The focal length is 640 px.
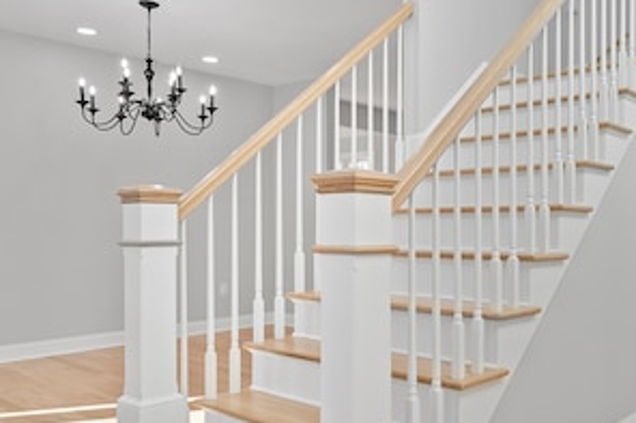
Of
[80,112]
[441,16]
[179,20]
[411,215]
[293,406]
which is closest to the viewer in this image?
[411,215]

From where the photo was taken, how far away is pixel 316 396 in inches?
93.5

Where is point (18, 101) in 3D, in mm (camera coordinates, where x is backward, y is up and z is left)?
(-5646, 836, 2266)

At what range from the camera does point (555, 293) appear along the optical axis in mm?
2298

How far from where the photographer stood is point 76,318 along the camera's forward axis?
5.84 meters

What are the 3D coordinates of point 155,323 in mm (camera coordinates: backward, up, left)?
(-2361, -397, 540)

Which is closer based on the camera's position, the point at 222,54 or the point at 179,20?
the point at 179,20

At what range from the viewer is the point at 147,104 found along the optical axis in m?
4.90

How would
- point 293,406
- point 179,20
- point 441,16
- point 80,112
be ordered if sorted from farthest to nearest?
point 80,112 → point 179,20 → point 441,16 → point 293,406

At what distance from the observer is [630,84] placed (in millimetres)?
2908

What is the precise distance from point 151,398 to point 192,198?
2.38 feet

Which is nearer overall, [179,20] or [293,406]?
[293,406]

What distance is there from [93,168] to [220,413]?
160 inches

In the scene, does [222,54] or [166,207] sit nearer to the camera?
[166,207]

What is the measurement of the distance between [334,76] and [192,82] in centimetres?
396

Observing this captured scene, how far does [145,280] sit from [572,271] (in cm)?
160

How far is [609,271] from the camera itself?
2668mm

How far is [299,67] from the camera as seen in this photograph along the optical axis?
20.8 ft

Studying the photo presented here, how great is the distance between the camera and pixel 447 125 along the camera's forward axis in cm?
188

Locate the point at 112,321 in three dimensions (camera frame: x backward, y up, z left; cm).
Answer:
(-605, -99, 174)

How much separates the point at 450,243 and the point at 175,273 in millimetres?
1140

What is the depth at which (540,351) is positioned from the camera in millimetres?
2218

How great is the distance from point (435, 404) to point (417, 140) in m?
1.81
